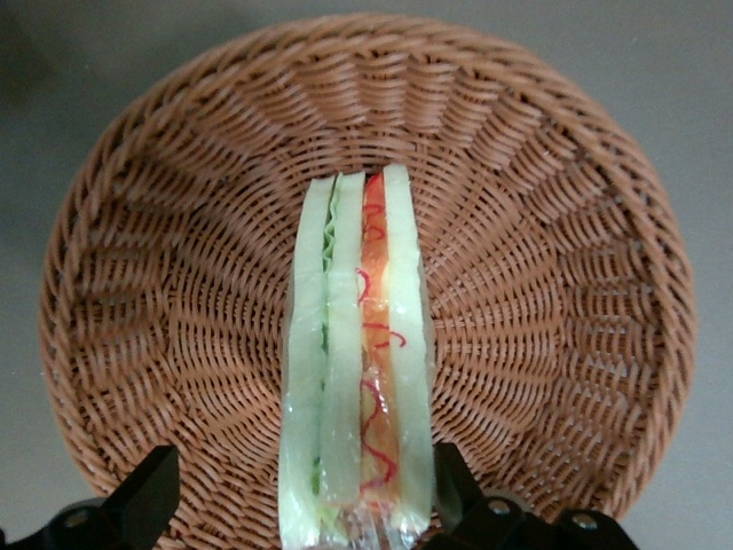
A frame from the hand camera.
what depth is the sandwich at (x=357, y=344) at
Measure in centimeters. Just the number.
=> 15.4
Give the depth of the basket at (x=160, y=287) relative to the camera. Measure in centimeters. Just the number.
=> 23.4
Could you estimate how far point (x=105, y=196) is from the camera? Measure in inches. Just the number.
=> 7.4
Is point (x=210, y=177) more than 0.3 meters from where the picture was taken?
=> No
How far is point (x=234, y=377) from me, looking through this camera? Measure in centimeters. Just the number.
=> 24.6
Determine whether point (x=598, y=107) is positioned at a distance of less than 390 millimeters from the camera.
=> Yes
